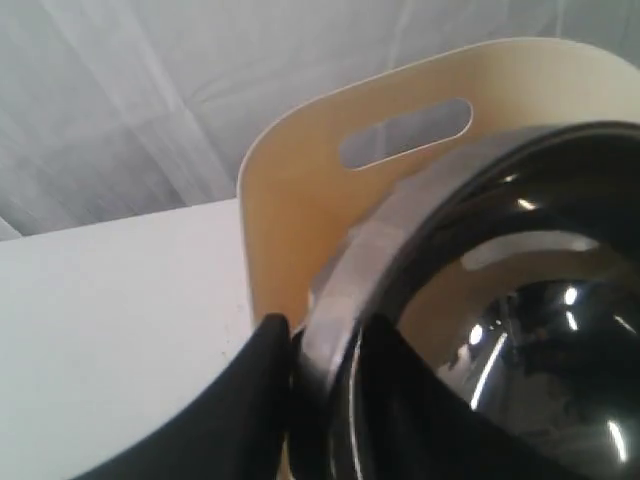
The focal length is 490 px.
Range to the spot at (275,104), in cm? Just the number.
42.8
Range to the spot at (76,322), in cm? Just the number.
39.3
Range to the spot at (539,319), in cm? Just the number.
14.9
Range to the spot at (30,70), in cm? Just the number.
39.8
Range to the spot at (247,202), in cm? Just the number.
21.3
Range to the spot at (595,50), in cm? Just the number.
22.4
